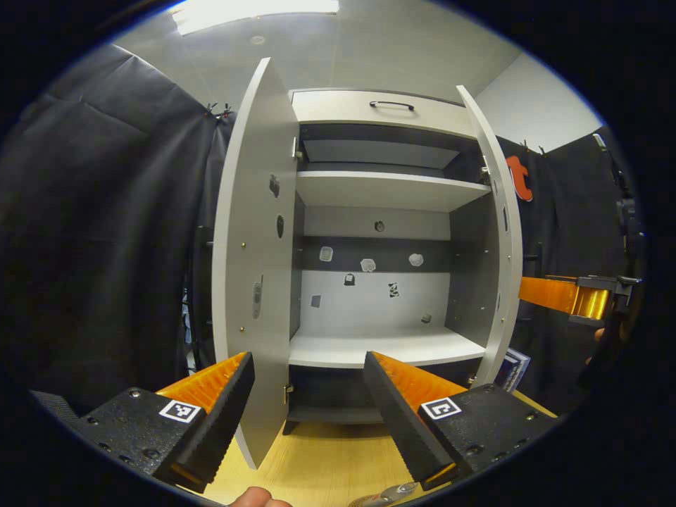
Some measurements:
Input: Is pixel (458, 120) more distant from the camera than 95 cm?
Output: No.
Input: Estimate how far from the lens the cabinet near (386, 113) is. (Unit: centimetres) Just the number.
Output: 42.9
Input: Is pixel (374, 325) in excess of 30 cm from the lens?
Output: Yes.
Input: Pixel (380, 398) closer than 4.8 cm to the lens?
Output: No.
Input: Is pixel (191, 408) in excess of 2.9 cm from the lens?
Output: Yes.
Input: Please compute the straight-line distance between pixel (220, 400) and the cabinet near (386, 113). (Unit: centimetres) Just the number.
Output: 60.5
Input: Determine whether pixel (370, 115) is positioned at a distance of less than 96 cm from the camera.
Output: Yes.
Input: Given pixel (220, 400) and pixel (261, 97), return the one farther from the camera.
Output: pixel (261, 97)
